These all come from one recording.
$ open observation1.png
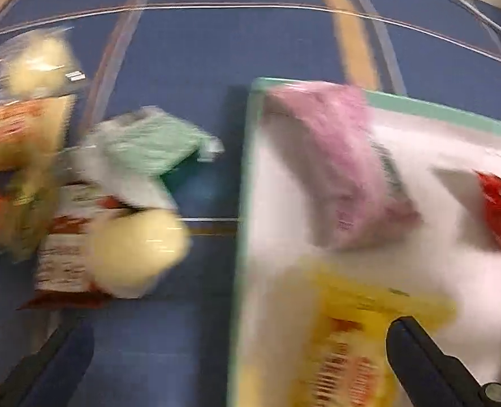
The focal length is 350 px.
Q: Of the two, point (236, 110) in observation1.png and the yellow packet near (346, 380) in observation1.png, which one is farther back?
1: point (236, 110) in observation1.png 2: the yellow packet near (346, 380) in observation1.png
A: 1
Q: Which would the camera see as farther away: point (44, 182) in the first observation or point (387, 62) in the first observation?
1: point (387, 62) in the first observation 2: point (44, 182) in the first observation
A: 1
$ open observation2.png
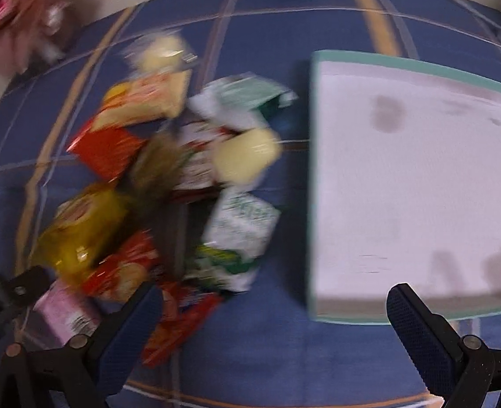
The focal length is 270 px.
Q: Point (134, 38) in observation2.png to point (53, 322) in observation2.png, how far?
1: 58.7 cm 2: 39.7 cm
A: 2
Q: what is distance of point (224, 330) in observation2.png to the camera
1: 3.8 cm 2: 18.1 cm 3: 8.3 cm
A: 2
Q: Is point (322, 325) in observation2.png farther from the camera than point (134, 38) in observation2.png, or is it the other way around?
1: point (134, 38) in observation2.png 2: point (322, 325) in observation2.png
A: 1
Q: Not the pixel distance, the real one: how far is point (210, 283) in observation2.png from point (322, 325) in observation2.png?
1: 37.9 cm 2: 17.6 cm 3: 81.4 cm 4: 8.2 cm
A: 4
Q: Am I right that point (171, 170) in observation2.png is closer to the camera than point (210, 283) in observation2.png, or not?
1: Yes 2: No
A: 2
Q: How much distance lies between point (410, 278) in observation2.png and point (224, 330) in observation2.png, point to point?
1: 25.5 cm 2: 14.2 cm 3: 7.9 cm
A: 2
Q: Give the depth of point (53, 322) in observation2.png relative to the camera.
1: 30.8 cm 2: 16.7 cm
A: 2
